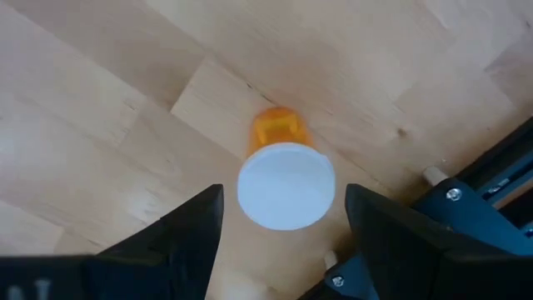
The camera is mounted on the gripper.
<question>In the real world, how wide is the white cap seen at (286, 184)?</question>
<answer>1.7 inches</answer>
